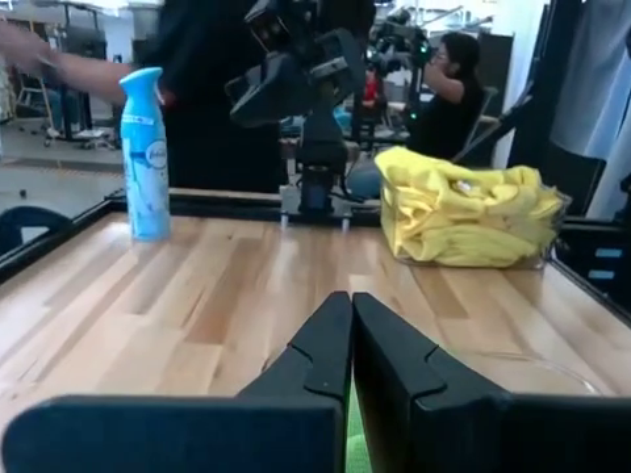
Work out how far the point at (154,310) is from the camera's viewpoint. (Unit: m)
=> 0.458 m
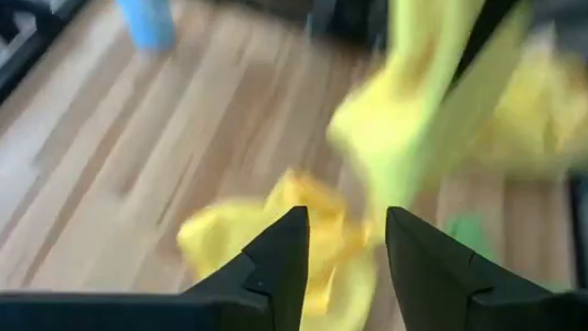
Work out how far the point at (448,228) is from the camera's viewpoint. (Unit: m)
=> 0.429 m
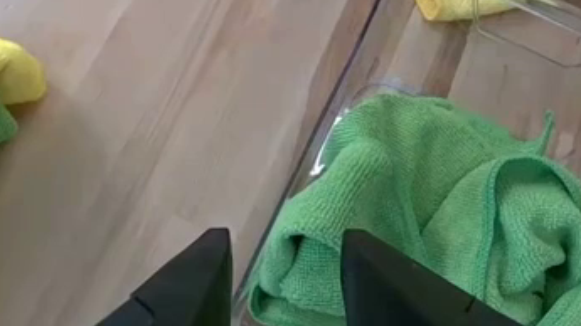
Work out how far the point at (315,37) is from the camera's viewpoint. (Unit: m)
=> 0.376 m
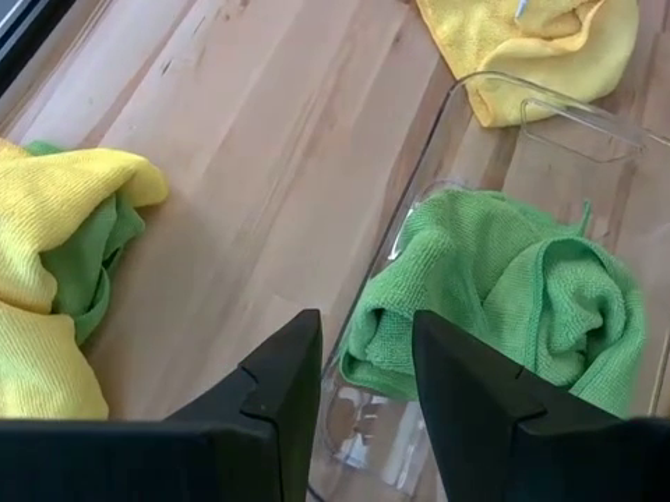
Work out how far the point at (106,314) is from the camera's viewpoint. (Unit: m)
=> 0.318 m
